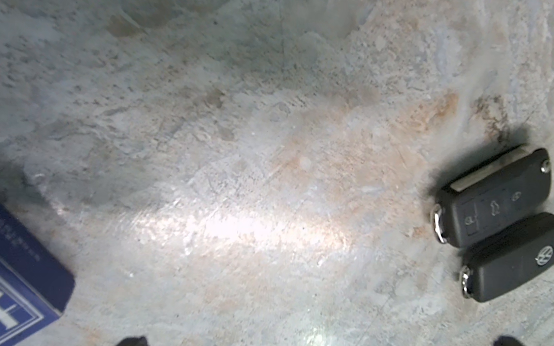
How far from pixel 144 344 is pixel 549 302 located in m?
0.266

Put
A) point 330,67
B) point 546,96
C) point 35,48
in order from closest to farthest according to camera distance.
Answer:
point 35,48, point 330,67, point 546,96

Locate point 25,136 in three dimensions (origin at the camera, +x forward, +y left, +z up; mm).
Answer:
(117, 77, 11)

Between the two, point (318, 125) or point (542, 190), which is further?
point (542, 190)

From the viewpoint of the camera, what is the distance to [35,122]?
0.381 feet

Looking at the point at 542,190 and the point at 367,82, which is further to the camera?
the point at 542,190

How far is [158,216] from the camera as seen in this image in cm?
13.7

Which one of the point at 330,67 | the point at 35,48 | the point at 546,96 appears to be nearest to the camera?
the point at 35,48

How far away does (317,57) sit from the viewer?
12.9 centimetres

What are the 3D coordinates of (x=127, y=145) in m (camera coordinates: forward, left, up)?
(0.125, 0.050, 0.009)

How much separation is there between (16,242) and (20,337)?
2.8 cm

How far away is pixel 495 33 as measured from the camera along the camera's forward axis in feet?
0.467

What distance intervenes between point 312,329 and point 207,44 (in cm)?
13.5

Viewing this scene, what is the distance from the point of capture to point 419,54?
0.138m

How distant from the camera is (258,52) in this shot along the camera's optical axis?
0.405ft

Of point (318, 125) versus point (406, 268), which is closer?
point (318, 125)

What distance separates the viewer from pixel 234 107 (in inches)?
5.05

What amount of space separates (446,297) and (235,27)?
7.09 inches

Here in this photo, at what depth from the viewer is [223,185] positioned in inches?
5.45

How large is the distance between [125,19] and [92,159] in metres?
0.044

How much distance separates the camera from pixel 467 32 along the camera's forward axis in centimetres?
13.9

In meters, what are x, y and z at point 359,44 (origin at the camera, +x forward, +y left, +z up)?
(0.131, -0.033, 0.047)

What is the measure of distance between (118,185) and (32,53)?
45 mm
